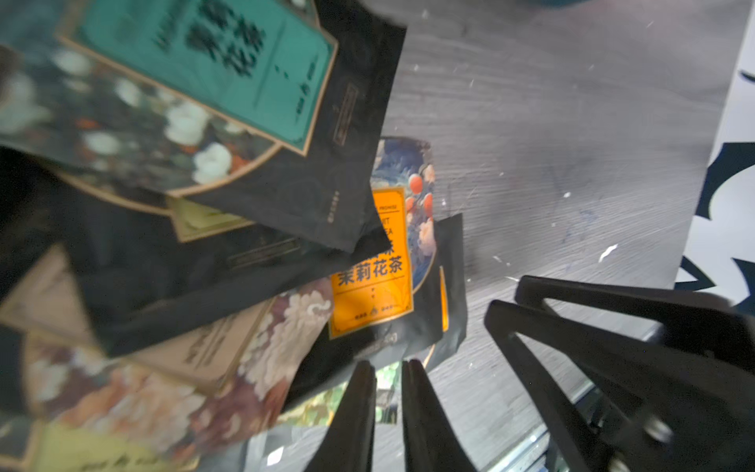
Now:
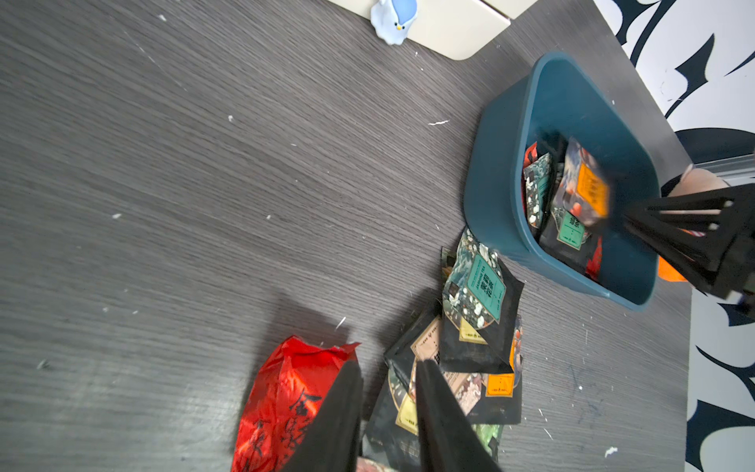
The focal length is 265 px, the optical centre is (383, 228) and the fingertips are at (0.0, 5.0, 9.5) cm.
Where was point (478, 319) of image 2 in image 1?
[200, 158]
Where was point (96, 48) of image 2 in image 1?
out of view
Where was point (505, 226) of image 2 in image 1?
out of view
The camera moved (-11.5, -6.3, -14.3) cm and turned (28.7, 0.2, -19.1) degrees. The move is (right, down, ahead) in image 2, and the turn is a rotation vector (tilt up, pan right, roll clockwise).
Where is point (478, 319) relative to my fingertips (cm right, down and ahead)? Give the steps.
In image 1: (200, 158)
Lens distortion: small
Corrected for the turn = (200, 158) rotated by (-28.7, -0.2, 19.1) degrees = (219, 237)
Disparity in x = 219 − 478 = -259 px
Pixels from centre = 219 − 383 = -164 px
Depth = (focal length × move right − pixels from centre × move ahead) ÷ disparity = (265 × (-11.5) − (-164) × (-14.3)) ÷ (-259) = (-3047.5 − 2345.2) ÷ (-259) = -5392.7 ÷ (-259) = 20.8 cm
Right of the camera ≈ 7.5 cm
Down from the camera ≈ 6.7 cm
From the fingertips = (right, down, depth) − fingertips = (7.5, 6.7, 20.8) − (0.0, 5.0, 9.5) = (7.5, 1.7, 11.3) cm
Between the fingers? no
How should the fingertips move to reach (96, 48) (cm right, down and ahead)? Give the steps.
In image 1: out of view, so can't triangulate
Estimated depth ≈ 12.9 cm
Right of the camera ≈ -14.1 cm
Down from the camera ≈ -8.2 cm
From the fingertips = (right, down, depth) − fingertips = (-14.1, -8.2, 12.9) − (0.0, 5.0, 9.5) = (-14.1, -13.2, 3.4) cm
Between the fingers? no
